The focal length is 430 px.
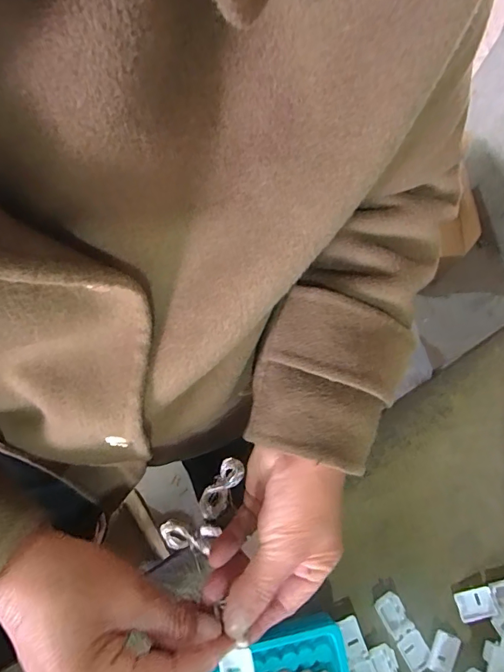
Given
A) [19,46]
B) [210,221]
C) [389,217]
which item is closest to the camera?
[19,46]

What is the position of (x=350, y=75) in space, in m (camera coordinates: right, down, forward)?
(0.034, -0.090, 0.151)

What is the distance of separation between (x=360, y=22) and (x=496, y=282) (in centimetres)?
126.9

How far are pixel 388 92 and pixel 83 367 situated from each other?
182 mm

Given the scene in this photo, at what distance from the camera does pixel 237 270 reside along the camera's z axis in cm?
19.1

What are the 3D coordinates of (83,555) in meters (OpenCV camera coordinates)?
(-0.089, 0.116, 0.222)

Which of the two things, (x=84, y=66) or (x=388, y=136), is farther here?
(x=388, y=136)

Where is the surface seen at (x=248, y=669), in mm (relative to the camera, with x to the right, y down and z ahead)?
(-2, 195, 241)

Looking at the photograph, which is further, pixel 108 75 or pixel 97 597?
pixel 97 597

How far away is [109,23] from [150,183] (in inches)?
2.09

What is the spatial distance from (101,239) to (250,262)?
0.06 meters

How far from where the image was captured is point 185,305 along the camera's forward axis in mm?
208

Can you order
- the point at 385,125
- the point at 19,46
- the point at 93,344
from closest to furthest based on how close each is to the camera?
the point at 19,46, the point at 385,125, the point at 93,344

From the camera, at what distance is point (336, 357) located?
25.4cm

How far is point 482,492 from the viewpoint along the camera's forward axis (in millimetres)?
339

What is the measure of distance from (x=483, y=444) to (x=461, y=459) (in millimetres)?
26

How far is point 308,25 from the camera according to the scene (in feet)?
0.48

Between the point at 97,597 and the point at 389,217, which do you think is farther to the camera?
the point at 389,217

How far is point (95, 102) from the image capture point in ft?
0.40

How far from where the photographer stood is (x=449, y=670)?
0.956 feet

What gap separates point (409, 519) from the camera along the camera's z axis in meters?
0.33

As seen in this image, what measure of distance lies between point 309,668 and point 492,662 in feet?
0.44

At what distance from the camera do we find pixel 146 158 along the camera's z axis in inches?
5.79
